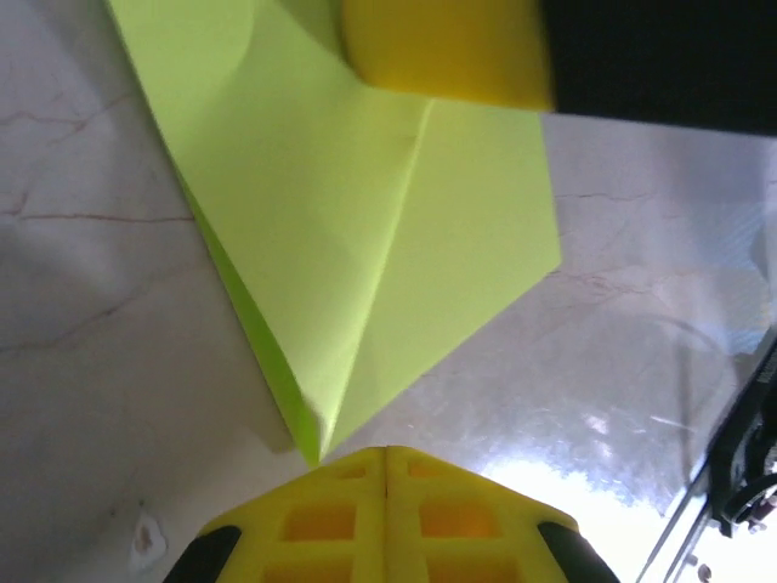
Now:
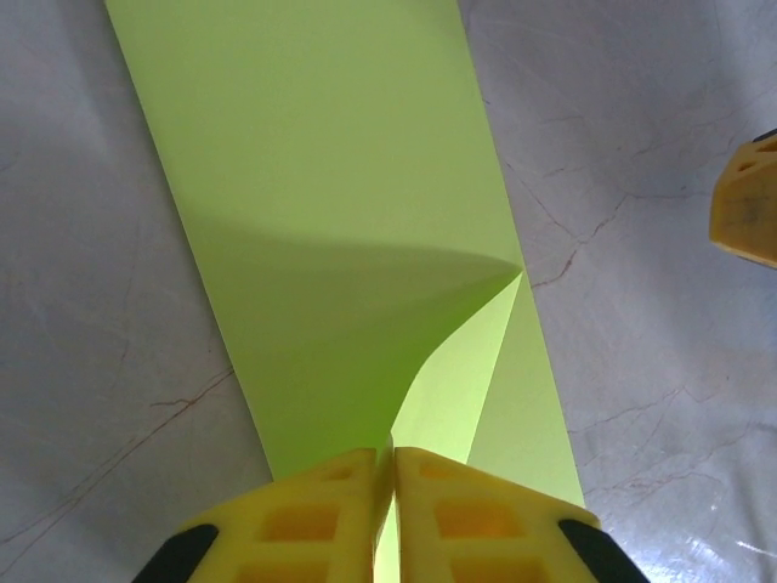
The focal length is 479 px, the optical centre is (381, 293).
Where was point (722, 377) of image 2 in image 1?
[686, 201]
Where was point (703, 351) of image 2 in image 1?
[675, 164]
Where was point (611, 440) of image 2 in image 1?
[581, 222]
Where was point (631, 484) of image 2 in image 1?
[594, 281]
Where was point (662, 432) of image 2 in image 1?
[628, 236]
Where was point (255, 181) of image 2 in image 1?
out of view
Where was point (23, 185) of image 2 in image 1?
out of view
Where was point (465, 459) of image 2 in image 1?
[421, 174]
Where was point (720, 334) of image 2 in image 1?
[691, 153]
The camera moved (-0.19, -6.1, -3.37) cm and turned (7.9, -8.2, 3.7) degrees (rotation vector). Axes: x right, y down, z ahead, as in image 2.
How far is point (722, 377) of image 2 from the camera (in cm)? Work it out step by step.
Same point in image 1: (686, 201)
Lens distortion: small
With the camera's turn undone = (686, 201) rotated by (-7.9, 8.2, -3.7) degrees = (779, 239)
Shift in y = 239 - 377 = -138 px
Pixels from centre = 239 - 293 = -54 px
Depth = (focal length × move down - pixels from centre × move ahead) / shift = (479 × (-6.1) - (-54) × (-3.37)) / (-138) = (-2921.9 - 181.98) / (-138) = -3103.88 / (-138) = 22.5 cm
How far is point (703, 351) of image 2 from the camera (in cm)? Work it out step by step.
Same point in image 1: (675, 164)
Lens distortion: small
With the camera's turn undone = (675, 164) rotated by (-7.9, 8.2, -3.7) degrees = (760, 201)
Shift in y = 201 - 351 = -150 px
Pixels from centre = 201 - 293 = -92 px
Depth = (focal length × move down - pixels from centre × move ahead) / shift = (479 × (-6.1) - (-92) × (-3.37)) / (-150) = (-2921.9 - 310.04) / (-150) = -3231.94 / (-150) = 21.5 cm
